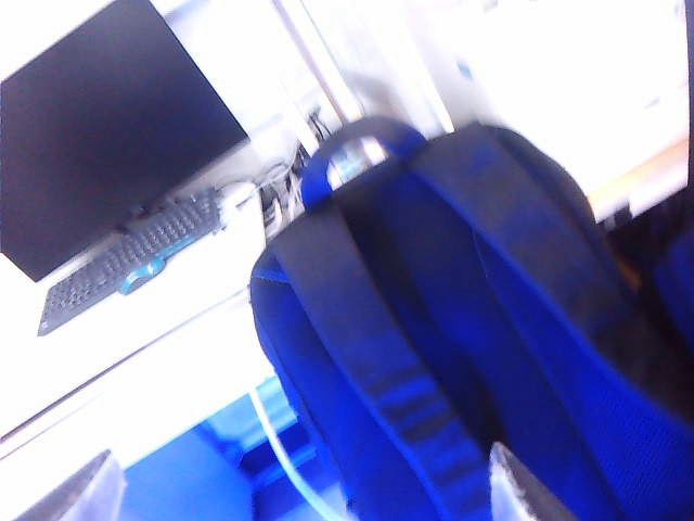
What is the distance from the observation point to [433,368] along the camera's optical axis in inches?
16.10

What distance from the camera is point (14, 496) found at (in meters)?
0.656

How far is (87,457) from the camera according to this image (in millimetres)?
638

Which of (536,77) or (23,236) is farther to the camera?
(23,236)

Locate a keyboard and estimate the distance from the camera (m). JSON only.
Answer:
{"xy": [131, 255], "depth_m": 0.916}

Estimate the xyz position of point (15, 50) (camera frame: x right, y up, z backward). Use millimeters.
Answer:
(-540, 333, -787)

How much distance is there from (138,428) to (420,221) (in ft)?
1.548

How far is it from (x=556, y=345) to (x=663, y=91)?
34.4 centimetres

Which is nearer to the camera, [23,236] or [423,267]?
[423,267]

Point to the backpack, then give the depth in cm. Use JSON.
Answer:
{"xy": [434, 327], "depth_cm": 41.1}

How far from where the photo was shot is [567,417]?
0.432 meters

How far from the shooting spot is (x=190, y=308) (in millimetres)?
715

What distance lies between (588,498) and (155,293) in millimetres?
680

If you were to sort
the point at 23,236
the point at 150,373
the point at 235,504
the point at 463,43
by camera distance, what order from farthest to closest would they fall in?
the point at 235,504, the point at 23,236, the point at 150,373, the point at 463,43

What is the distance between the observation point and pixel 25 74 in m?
0.805

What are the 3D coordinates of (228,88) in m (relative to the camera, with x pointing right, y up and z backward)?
(-0.234, 0.319, -0.927)

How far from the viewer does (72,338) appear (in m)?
0.873

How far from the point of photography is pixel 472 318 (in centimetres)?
41.4

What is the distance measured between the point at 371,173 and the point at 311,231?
68 mm
